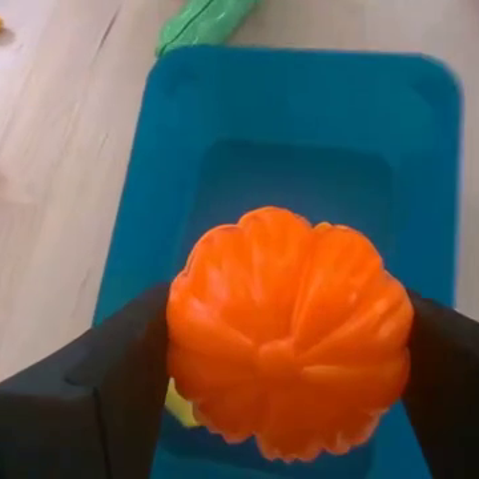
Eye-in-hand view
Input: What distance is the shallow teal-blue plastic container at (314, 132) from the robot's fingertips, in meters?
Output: 0.15 m.
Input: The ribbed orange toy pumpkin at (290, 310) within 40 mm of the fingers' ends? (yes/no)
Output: Yes.
